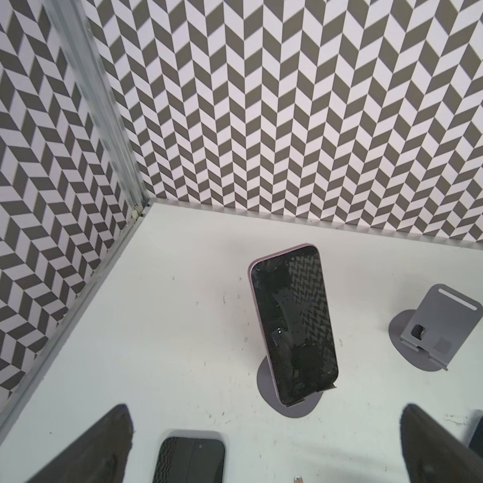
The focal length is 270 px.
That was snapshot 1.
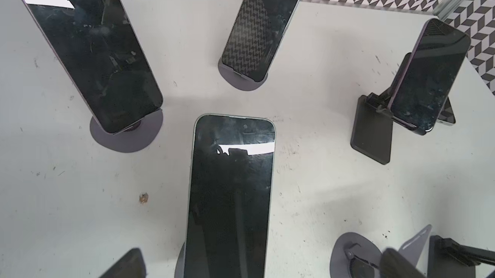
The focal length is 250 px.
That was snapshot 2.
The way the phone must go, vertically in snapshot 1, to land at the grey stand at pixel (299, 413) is down.
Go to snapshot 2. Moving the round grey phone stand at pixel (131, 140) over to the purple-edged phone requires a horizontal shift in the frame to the right.
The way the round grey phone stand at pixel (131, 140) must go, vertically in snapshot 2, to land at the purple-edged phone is up.
